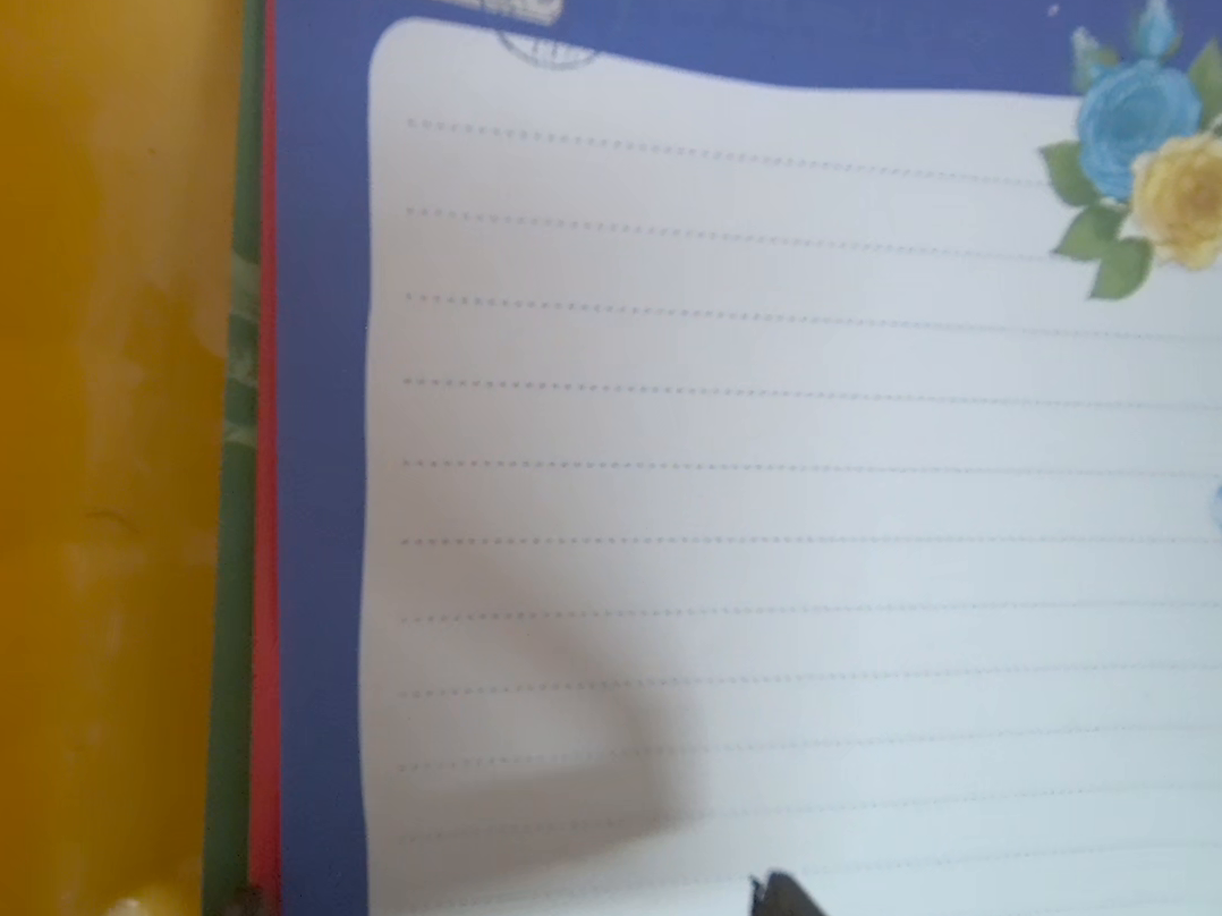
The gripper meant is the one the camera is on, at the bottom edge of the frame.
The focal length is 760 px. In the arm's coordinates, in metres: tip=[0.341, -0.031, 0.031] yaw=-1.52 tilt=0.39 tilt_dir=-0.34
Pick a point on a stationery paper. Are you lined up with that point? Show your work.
Stationery paper: pixel (740, 726)
Spot straight below the gripper: (505, 874)
Offset right in the image: about 0.033 m
Offset up in the image: about 0.018 m
Image right, in the arm's axes = (cos(yaw), sin(yaw)) = (cos(-1.52), sin(-1.52)) = (0.051, -0.999)
Image up, in the arm's axes = (-sin(yaw), cos(yaw)) = (0.999, 0.051)
Move = offset right * image right + offset up * image up = 0.033 * (0.051, -0.999) + 0.018 * (0.999, 0.051) = (0.020, -0.032) m
New position = tip + move = (0.341, -0.031) + (0.020, -0.032) = (0.361, -0.063) m
Length of the move = sqrt(0.020^2 + (-0.032)^2) = 0.038 m
Lined up (within 0.02 m)? 0.038 >= 0.02, so no
